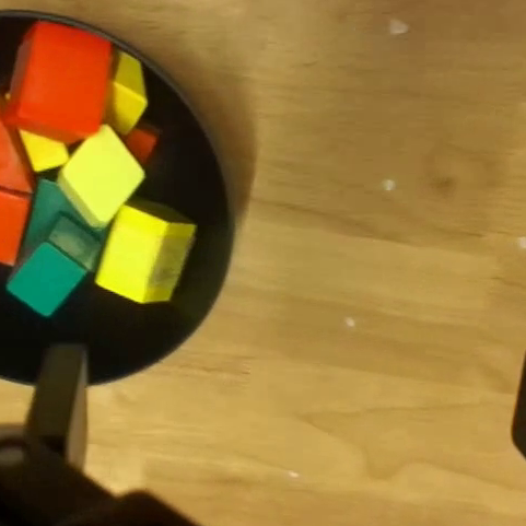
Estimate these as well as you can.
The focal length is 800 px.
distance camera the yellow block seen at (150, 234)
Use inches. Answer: Around 14 in.
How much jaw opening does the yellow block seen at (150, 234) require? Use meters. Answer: Looks like 0.04 m.
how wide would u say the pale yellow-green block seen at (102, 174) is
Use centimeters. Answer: About 3 cm, judging by the image.
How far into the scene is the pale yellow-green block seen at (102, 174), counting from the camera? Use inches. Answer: Looks like 13 in.
